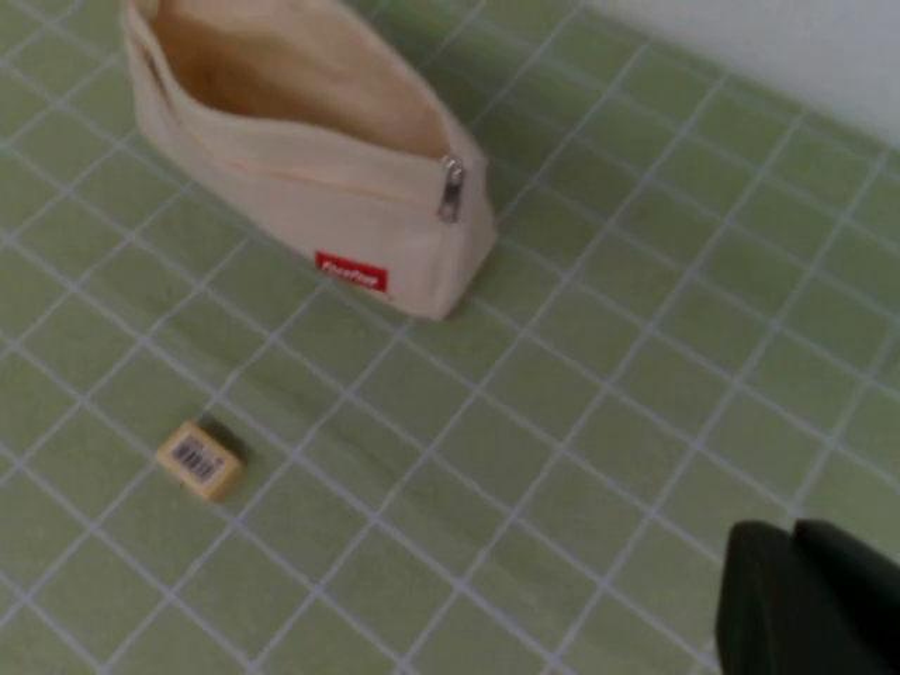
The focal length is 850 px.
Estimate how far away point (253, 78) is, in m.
0.445
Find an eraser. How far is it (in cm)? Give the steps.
Location: (201, 461)
Edges: (170, 437), (229, 485)
Size in the image = sqrt((229 - 170)^2 + (485 - 437)^2) = 76 px
True size ≈ 3.6 cm
Distance from the camera = focal length * true size / size in the image = 850 * 3.6 / 76 = 40.3 cm
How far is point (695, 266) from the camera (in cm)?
45.6
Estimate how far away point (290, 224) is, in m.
0.404
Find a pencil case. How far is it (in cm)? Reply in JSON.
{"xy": [303, 148], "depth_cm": 36.4}
